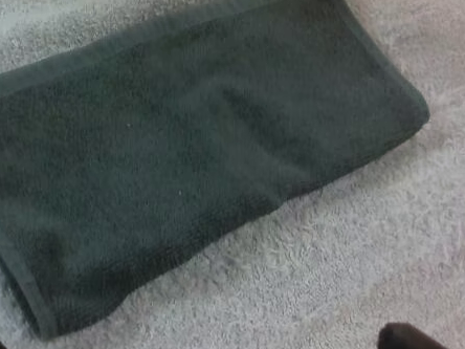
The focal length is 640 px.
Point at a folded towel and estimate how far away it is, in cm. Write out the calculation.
Position in the image: (170, 146)
Opposite edges: (121, 29), (236, 226)
Apparent span = √((236 - 121)² + (226 - 29)²) = 228 px
Physical span ≈ 13.1 cm
Depth = focal length · physical span / apparent span = 640 · 13.1 / 228 = 36.8 cm
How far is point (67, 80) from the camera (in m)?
0.346
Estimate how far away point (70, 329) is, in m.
0.299
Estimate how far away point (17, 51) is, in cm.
34.4
